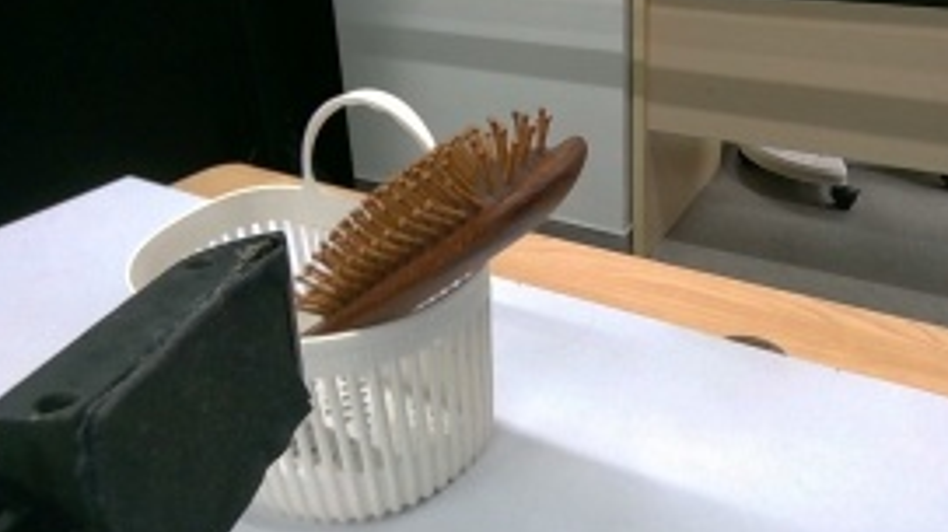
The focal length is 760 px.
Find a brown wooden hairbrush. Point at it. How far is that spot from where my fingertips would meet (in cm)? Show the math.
Where the fingertips would meet: pixel (638, 257), depth ~ 11.2 cm
Brown wooden hairbrush: pixel (484, 187), depth ~ 25.3 cm
Forward = object depth - fingertip depth = 25.3 - 11.2 = 14.1 cm
Right of the fingertips ~ -4.0 cm
Down from the fingertips ~ -1.5 cm
Distance = sqrt(forward**2 + right**2 + down**2) = sqrt(14.1**2 + (-4.0)**2 + (-1.5)**2) = 14.7 cm
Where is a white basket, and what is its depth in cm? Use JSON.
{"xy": [397, 428], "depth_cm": 30.3}
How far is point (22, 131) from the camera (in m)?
1.34
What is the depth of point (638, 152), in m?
1.58
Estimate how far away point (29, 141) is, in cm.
135.1
